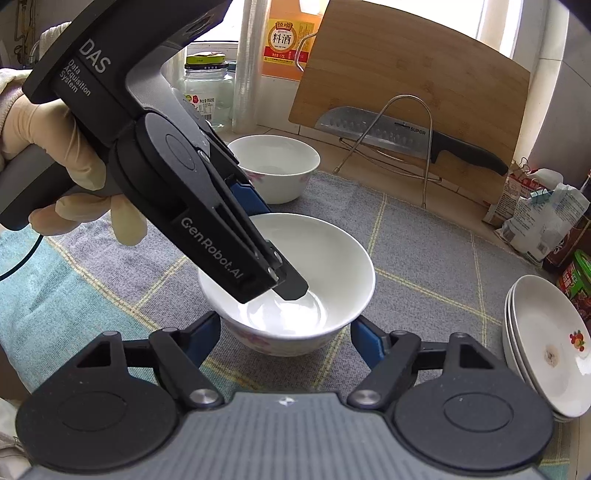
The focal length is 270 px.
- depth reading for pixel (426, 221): 14 inches.
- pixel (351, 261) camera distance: 6 inches.
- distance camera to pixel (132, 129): 3 inches.
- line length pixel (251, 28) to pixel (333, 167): 11 inches.
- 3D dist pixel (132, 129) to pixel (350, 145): 14 inches.
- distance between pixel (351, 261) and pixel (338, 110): 11 inches.
